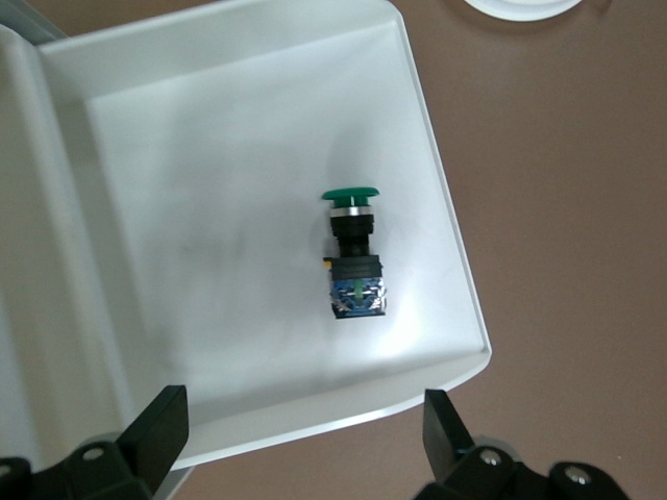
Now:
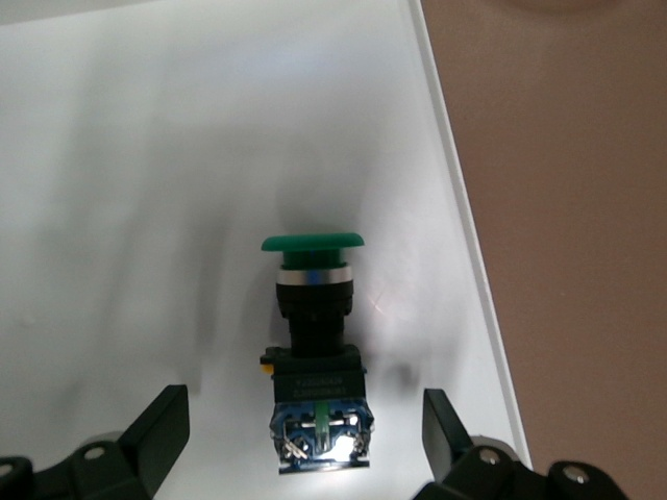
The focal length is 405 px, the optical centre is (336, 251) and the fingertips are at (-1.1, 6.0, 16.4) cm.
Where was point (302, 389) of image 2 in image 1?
[347, 273]
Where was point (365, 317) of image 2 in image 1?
[382, 238]
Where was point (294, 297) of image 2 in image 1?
[340, 223]
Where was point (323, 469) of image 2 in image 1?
[360, 316]
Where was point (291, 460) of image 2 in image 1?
[342, 312]
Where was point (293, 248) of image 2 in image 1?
[338, 195]
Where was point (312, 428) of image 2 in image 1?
[353, 295]
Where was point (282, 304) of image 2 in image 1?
[334, 228]
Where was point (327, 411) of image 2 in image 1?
[361, 286]
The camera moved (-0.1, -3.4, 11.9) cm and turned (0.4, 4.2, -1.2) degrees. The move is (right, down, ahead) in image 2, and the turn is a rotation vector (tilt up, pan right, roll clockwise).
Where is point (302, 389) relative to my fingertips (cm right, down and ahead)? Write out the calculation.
Match in image 1: (347, 273)
Lens distortion: small
With the camera's turn undone = (347, 273) rotated by (-0.4, -4.2, 1.2) degrees = (317, 276)
Parallax in y = 276 - 389 = -113 px
Pixels from centre = 276 - 251 = 25 px
Depth = (focal length * move down - pixels from centre * move ahead) / parallax = (405 * (-3.4) - 25 * 11.9) / (-113) = (-1377 - 297.5) / (-113) = -1674.5 / (-113) = 14.8 cm
Right of the camera = (x - centre x) * depth / focal length = (302 - 336) * 14.8 / 405 = -1.2 cm
Down from the camera = (y - centre y) * depth / focal length = (389 - 251) * 14.8 / 405 = 5.0 cm
From the fingertips = (right, down, depth) - fingertips = (-1.2, 5.0, 14.8) - (-1.1, 6.0, 16.4) = (-0.1, -1.0, -1.6) cm
Between the fingers? maybe
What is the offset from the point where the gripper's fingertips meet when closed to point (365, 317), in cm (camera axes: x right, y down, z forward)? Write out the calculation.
Match in image 1: (382, 238)
Lens distortion: small
With the camera's turn undone = (382, 238) rotated by (-0.4, -4.2, 1.2) degrees = (352, 242)
Parallax in y = 242 - 317 = -75 px
Pixels from centre = 242 - 251 = -9 px
Depth = (focal length * move down - pixels from centre * move ahead) / parallax = (405 * (-3.4) - (-9) * 11.9) / (-75) = (-1377 - (-107.1)) / (-75) = -1269.9 / (-75) = 16.9 cm
Right of the camera = (x - centre x) * depth / focal length = (365 - 336) * 16.9 / 405 = 1.2 cm
Down from the camera = (y - centre y) * depth / focal length = (317 - 251) * 16.9 / 405 = 2.8 cm
From the fingertips = (right, down, depth) - fingertips = (1.2, 2.8, 16.9) - (-1.1, 6.0, 16.4) = (2.3, -3.2, 0.5) cm
Between the fingers? no
